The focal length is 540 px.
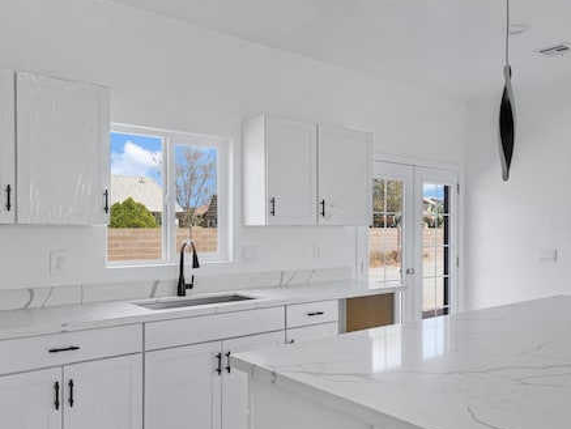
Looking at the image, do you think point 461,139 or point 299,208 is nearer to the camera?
point 299,208

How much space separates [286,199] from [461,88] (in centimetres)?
229

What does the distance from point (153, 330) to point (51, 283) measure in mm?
662

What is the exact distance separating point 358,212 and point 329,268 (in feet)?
1.71

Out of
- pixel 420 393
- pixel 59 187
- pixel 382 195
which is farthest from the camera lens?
pixel 382 195

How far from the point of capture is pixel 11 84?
8.30 ft

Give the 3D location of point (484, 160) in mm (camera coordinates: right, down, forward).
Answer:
(1954, -533, 5194)

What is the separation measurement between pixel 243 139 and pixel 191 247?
83 cm

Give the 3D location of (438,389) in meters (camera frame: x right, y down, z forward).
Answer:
(0.38, 0.43, 1.30)

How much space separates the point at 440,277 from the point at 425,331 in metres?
3.31

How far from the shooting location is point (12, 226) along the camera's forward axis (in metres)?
2.80

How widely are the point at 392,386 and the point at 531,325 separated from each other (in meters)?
1.04

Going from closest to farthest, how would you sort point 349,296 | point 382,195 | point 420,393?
point 420,393, point 349,296, point 382,195

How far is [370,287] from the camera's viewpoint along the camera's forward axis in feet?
12.3

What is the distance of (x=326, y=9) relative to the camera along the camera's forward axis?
3.17 m

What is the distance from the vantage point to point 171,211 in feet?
11.3

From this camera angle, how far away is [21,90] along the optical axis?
2.56 meters

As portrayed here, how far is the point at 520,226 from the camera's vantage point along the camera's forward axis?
16.1 feet

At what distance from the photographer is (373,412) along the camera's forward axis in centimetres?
116

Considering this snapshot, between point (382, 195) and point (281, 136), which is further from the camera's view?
point (382, 195)

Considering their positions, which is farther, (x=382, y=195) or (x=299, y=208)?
(x=382, y=195)

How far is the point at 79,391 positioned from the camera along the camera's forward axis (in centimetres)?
246

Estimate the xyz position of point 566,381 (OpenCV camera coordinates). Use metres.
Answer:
(0.73, 0.43, 1.35)
